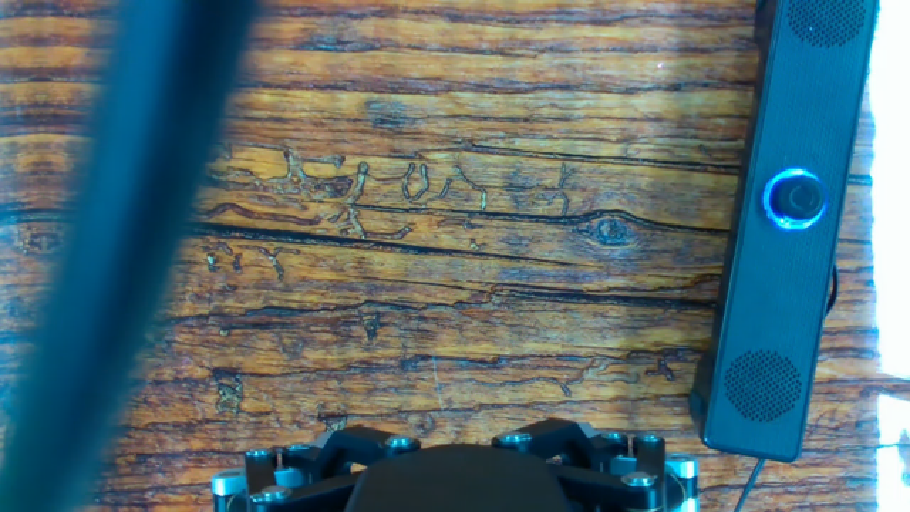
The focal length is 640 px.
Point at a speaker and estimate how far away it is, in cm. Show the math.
Pixel: (814, 33)
Opposite edges: (734, 214), (838, 232)
Span in pixels = √((838 - 734)² + (232 - 214)²) = 106 px
True span ≈ 6.1 cm
Distance from the camera = focal length × true span / span in pixels = 640 × 6.1 / 106 = 36.8 cm
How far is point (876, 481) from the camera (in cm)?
45.5
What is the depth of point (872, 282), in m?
0.451
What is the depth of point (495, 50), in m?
0.444
